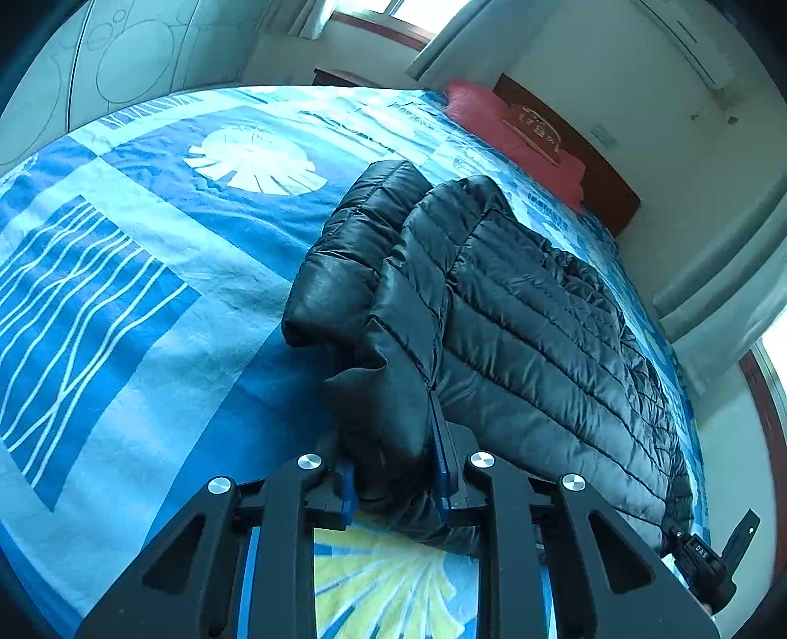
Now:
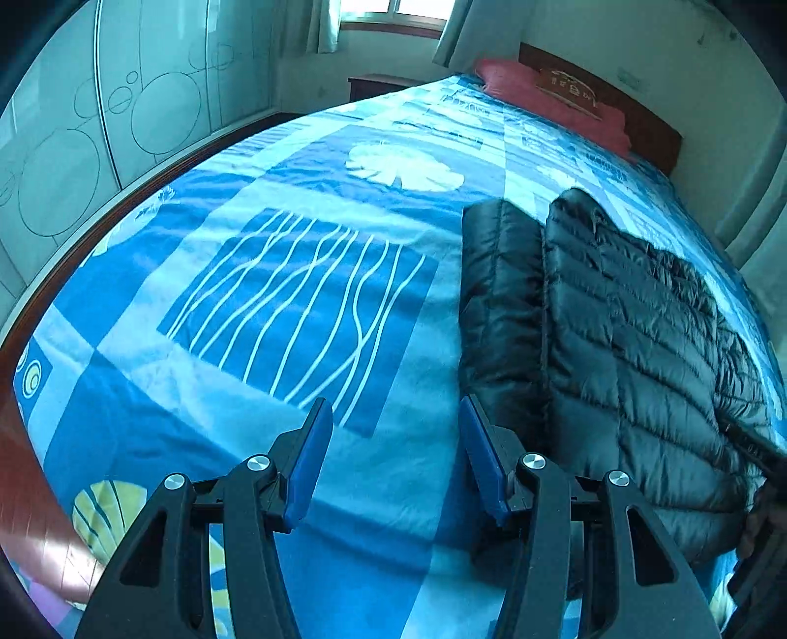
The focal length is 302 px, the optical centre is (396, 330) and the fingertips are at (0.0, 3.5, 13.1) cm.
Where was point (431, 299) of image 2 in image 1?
[155, 353]
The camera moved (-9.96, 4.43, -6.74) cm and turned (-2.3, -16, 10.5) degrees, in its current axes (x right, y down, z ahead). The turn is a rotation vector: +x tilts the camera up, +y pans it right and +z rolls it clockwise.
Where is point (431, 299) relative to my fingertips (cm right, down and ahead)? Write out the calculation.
In image 1: (155, 353)
Lens distortion: too large to triangulate
Depth by eye ≈ 20.3 cm
Right of the camera = (x - centre x) · depth / focal length = (431 - 396) · 20.3 / 302 = 2.4 cm
Down from the camera = (y - centre y) · depth / focal length = (299 - 330) · 20.3 / 302 = -2.1 cm
Offset = (right, down, depth) - fingertips = (2.4, -2.1, 20.3) - (0.0, 3.5, 13.1) = (2.4, -5.6, 7.2) cm
Would the fingertips close on that exact spot? no
